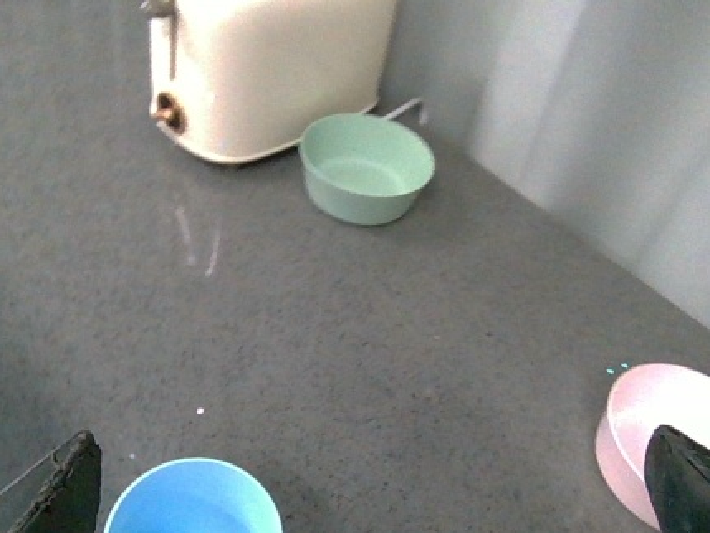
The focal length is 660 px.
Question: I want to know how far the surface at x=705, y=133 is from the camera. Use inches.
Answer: It's 21.6 inches away.

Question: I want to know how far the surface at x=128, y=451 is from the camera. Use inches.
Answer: It's 15.8 inches away.

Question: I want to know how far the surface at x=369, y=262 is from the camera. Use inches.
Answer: It's 22.5 inches away.

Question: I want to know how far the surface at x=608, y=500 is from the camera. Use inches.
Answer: It's 17.6 inches away.

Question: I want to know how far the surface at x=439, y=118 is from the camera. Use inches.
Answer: It's 29.6 inches away.

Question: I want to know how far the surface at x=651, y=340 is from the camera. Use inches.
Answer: It's 22.6 inches away.

